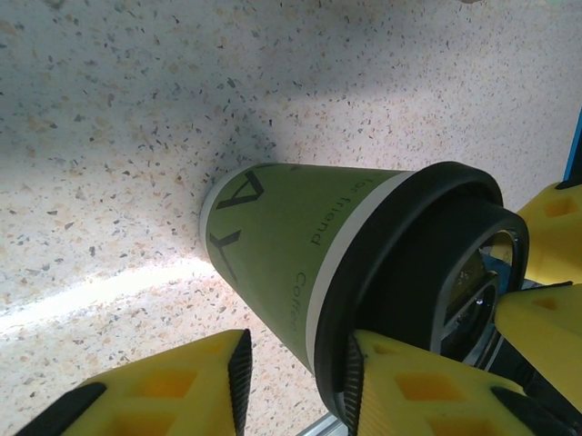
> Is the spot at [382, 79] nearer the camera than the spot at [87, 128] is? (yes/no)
no
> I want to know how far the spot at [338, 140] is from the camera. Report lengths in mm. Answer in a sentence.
The distance from the camera to the spot at [338, 140] comes out to 220 mm.
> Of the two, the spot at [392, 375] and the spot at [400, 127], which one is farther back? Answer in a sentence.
Out of the spot at [392, 375] and the spot at [400, 127], the one further from the camera is the spot at [400, 127].
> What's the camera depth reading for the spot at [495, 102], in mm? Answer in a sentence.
From where the picture was taken, the spot at [495, 102] is about 339 mm away.
